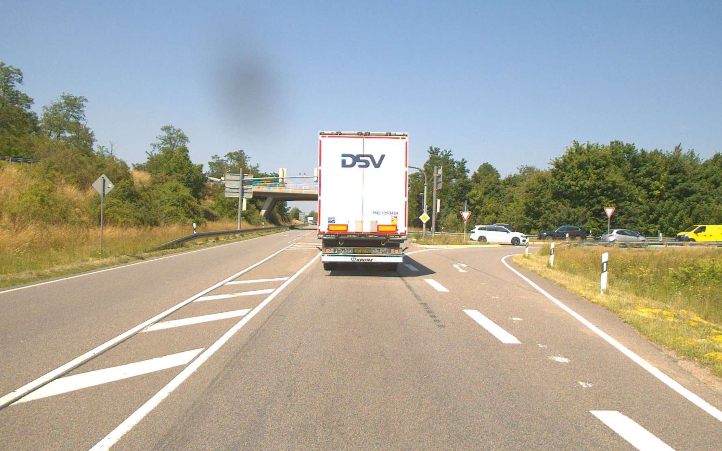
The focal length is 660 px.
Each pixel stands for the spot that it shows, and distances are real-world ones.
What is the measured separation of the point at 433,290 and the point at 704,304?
558 cm

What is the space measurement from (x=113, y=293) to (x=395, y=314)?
626 centimetres

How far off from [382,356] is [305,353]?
3.15 ft

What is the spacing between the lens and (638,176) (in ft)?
235

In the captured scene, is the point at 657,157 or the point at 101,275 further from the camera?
the point at 657,157

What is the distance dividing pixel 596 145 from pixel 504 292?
2367 inches

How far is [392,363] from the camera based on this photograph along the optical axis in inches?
285

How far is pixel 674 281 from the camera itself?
698 inches

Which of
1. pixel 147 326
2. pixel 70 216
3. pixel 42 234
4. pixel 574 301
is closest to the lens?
pixel 147 326

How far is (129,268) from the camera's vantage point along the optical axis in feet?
68.9

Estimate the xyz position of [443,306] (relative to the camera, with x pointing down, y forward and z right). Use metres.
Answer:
(1.44, 12.33, 1.54)

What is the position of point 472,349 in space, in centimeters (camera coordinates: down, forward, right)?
(145, 802, 137)

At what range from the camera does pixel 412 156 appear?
1850 centimetres

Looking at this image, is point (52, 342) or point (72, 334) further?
point (72, 334)

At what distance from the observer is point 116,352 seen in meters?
7.58

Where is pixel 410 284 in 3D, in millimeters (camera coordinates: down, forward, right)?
(1411, 16655, 1259)

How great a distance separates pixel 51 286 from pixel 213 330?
7.54 meters

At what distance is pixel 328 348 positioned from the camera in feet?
26.5

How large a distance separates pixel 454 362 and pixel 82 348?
4.36m

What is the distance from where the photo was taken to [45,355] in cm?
735

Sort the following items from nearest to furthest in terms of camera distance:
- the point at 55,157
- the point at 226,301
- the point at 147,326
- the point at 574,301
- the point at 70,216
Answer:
1. the point at 147,326
2. the point at 226,301
3. the point at 574,301
4. the point at 70,216
5. the point at 55,157

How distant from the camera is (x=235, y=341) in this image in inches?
327
